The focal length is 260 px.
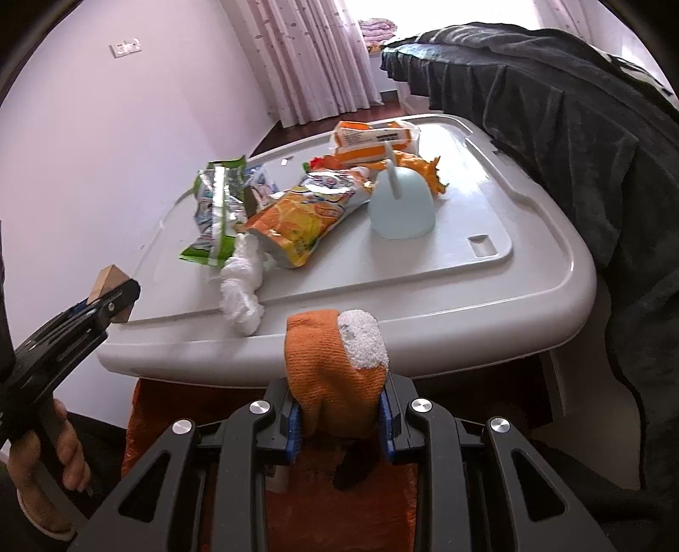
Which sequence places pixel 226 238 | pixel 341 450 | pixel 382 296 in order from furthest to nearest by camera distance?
pixel 341 450 > pixel 226 238 > pixel 382 296

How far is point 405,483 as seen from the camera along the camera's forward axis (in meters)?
0.151

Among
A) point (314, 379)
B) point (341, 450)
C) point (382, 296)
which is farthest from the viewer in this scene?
point (341, 450)

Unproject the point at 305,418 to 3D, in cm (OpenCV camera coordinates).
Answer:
(-1.3, 4.4, 8.5)

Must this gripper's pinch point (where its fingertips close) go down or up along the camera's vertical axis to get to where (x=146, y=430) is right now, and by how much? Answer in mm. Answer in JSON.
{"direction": "down", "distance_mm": 154}

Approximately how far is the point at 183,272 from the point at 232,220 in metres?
0.131

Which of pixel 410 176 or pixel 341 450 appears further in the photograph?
pixel 341 450

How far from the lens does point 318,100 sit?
161.1cm

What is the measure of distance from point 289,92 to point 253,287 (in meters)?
2.081

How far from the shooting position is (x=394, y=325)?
17.0cm

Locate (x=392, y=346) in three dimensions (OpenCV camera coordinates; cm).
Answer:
(3.2, 3.3, 16.1)

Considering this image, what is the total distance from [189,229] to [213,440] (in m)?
0.414

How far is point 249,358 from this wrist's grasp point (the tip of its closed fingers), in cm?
9.2

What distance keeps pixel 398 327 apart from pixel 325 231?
0.386ft

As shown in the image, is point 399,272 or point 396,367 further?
point 399,272

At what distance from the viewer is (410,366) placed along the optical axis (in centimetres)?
15.8

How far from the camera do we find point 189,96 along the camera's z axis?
0.799 metres

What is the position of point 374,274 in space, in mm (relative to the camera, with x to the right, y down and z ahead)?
(25, -16, 207)

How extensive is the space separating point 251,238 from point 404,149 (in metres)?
0.221

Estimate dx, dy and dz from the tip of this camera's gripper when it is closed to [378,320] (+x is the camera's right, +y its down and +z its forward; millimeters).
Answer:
(23, -18, 49)

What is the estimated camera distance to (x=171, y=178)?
771 mm

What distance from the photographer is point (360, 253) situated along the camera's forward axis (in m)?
0.225

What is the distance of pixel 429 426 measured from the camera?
2.59 inches

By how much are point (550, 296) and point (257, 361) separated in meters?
0.219

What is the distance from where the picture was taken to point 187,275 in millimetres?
294

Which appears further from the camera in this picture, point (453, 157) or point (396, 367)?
point (453, 157)

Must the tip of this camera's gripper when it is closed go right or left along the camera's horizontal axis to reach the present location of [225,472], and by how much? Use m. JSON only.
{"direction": "left", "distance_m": 0.029}
